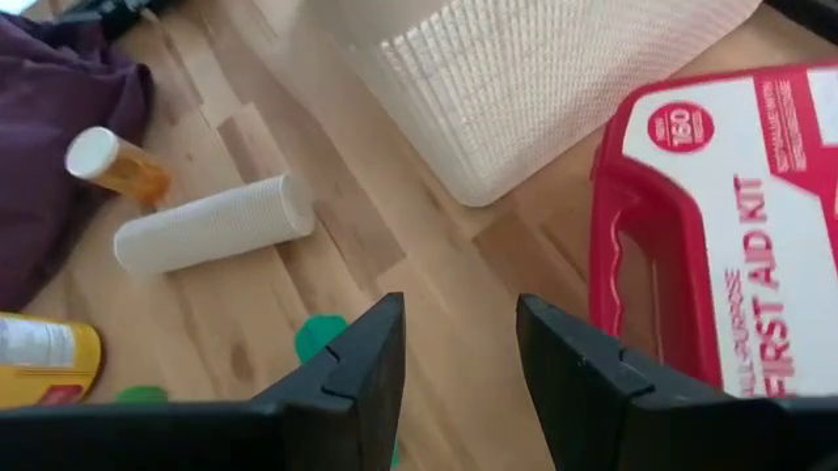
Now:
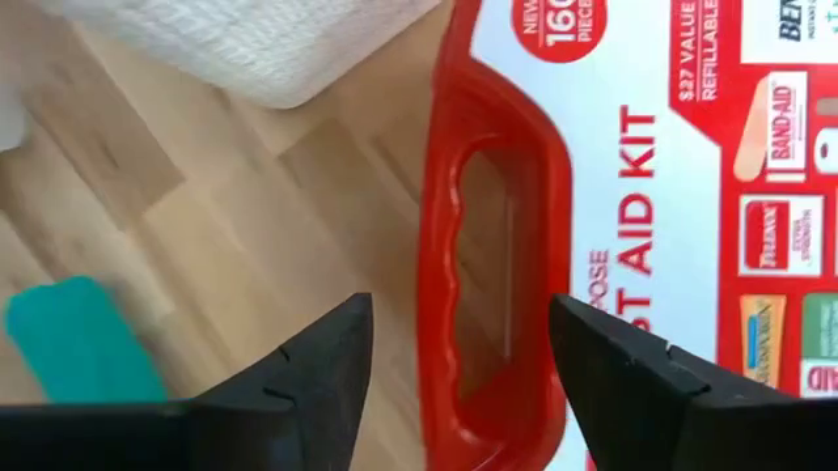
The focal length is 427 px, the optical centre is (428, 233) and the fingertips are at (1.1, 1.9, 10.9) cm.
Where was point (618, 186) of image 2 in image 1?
[740, 227]
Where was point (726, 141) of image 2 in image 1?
[822, 192]
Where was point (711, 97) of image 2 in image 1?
[803, 167]
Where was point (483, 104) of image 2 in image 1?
[631, 184]
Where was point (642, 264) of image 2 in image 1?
[769, 279]
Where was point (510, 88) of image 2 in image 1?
[650, 171]
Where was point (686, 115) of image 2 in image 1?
[786, 179]
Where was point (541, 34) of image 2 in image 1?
[669, 139]
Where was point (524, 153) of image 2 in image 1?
[662, 218]
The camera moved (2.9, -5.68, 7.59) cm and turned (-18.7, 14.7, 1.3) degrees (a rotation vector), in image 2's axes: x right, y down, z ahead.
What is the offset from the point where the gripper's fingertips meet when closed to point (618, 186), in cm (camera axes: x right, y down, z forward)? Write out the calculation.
Match in image 1: (740, 227)
Lens distortion: small
With the camera's turn undone = (740, 227) rotated by (18.7, -14.7, -1.3) degrees = (606, 87)
Shift in y = 87 - 186 = -99 px
Pixels from centre = 87 - 233 = -146 px
Depth = (focal length * move down - pixels from centre * move ahead) / shift = (427 * (-5.68) - (-146) * 7.59) / (-99) = (-2425.36 - (-1108.14)) / (-99) = -1317.22 / (-99) = 13.3 cm
Right of the camera = (x - centre x) * depth / focal length = (618 - 428) * 13.3 / 427 = 5.9 cm
Down from the camera = (y - centre y) * depth / focal length = (186 - 233) * 13.3 / 427 = -1.5 cm
Offset = (right, down, depth) - fingertips = (5.9, -1.5, 13.3) - (1.1, 1.9, 10.9) = (4.8, -3.4, 2.4) cm
Between the fingers? no
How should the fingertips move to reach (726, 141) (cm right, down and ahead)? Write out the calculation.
Match in image 1: (822, 192)
Lens distortion: small
With the camera's turn undone = (822, 192) rotated by (18.7, -14.7, -1.3) degrees = (675, 55)
Shift in y = 55 - 141 = -86 px
Pixels from centre = 55 - 233 = -178 px
Depth = (focal length * move down - pixels from centre * move ahead) / shift = (427 * (-5.68) - (-178) * 7.59) / (-86) = (-2425.36 - (-1351.02)) / (-86) = -1074.34 / (-86) = 12.5 cm
Right of the camera = (x - centre x) * depth / focal length = (726 - 428) * 12.5 / 427 = 8.7 cm
Down from the camera = (y - centre y) * depth / focal length = (141 - 233) * 12.5 / 427 = -2.7 cm
Offset = (right, down, depth) - fingertips = (8.7, -2.7, 12.5) - (1.1, 1.9, 10.9) = (7.6, -4.6, 1.6) cm
Between the fingers? no
